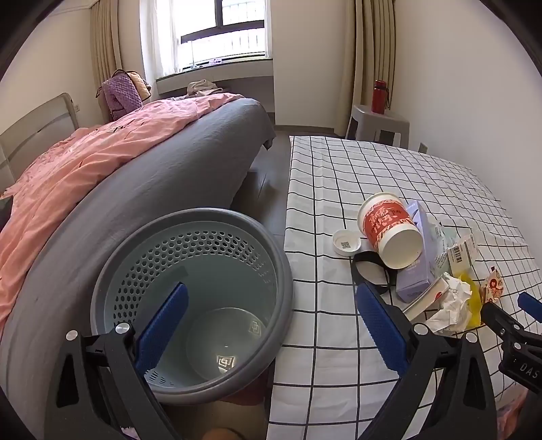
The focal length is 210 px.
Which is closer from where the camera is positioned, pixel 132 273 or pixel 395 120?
pixel 132 273

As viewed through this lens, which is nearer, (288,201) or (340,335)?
(340,335)

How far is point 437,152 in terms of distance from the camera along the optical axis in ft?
2.73

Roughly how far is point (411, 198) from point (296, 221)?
253 mm

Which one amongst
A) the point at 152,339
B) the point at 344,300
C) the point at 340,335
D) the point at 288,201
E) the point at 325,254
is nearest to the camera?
the point at 152,339

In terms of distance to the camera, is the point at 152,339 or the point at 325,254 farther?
the point at 325,254

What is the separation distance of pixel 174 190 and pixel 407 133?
1.07 metres

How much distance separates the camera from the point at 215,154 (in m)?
0.58

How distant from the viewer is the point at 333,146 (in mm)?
513

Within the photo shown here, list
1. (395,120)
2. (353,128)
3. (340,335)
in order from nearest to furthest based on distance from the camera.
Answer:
(340,335) < (395,120) < (353,128)

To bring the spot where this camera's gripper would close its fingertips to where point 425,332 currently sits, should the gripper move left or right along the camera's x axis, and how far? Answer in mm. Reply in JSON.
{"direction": "right", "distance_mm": 60}

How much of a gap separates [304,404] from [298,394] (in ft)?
0.04

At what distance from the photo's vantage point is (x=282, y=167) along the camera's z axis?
55.56 inches

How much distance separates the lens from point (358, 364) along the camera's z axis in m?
0.16

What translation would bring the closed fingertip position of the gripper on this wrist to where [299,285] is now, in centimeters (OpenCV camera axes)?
(3.1, 2.5, 9.4)

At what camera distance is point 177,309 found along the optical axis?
0.319 feet

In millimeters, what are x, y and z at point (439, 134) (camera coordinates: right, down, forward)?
(934, -539, 785)

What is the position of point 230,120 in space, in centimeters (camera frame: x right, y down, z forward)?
(-15.7, -42.1, 70.5)

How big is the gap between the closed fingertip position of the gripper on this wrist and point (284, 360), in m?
0.09

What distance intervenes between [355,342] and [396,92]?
1.89m

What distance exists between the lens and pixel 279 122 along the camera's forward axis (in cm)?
185.1

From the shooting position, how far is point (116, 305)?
0.22 m

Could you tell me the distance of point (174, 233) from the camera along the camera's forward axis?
12.18 inches

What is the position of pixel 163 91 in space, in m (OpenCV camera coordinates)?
(-1.305, -1.680, 1.836)

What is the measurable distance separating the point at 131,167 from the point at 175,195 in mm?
144

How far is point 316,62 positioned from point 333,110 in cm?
49.3

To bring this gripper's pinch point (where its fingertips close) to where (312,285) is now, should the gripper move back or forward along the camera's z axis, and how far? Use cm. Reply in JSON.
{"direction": "forward", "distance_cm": 9.4}
